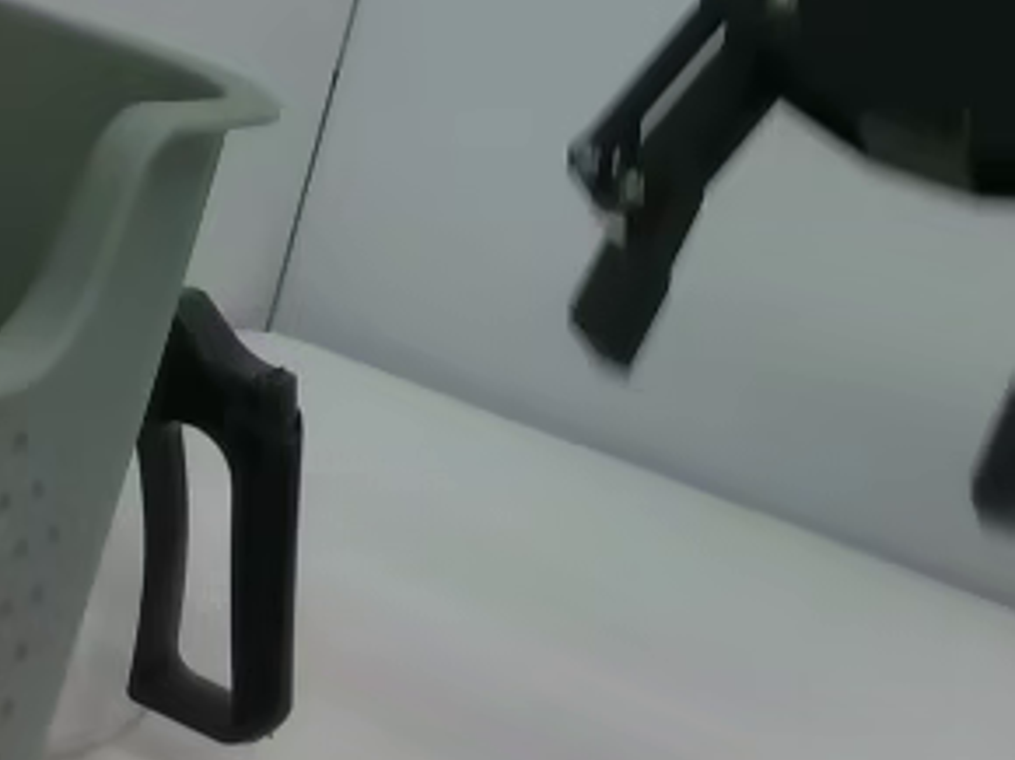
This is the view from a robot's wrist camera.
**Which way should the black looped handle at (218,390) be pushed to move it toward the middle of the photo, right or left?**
right

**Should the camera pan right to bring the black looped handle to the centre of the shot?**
no

